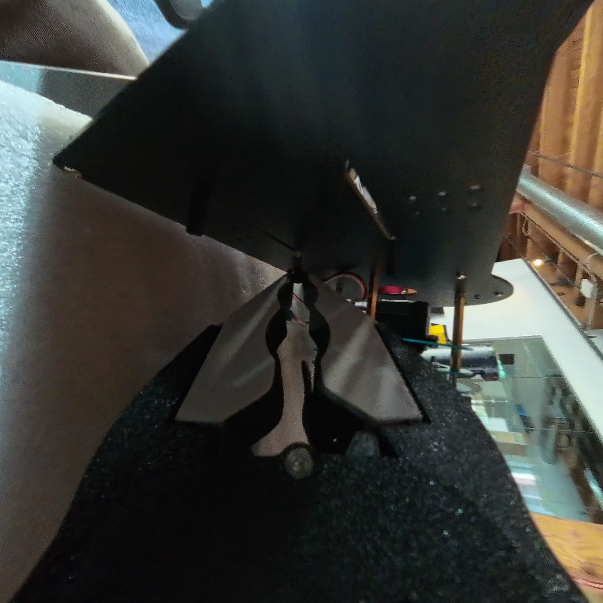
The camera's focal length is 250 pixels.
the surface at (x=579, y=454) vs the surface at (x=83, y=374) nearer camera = surface at (x=83, y=374)
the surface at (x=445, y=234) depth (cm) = 9.9
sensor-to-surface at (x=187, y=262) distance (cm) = 12.7
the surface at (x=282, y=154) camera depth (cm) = 6.5
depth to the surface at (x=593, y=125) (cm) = 368.4
